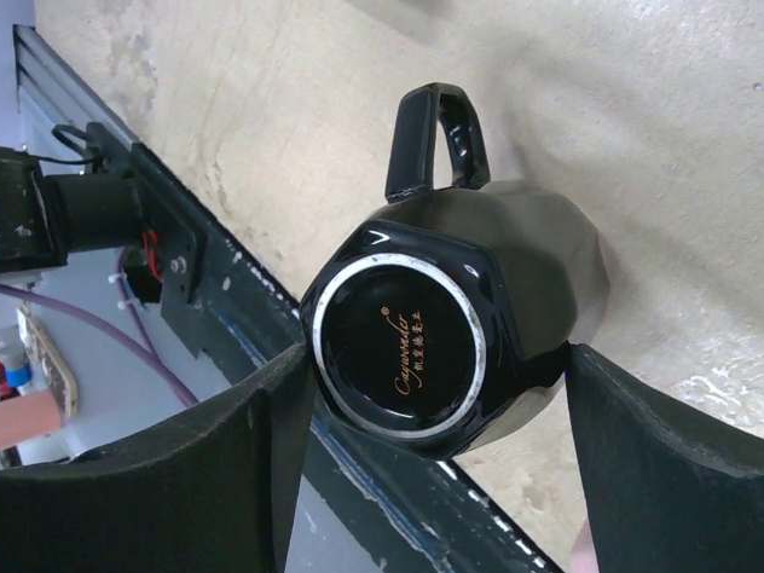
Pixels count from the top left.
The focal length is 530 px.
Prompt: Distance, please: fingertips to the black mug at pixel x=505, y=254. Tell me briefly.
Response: 39 mm.

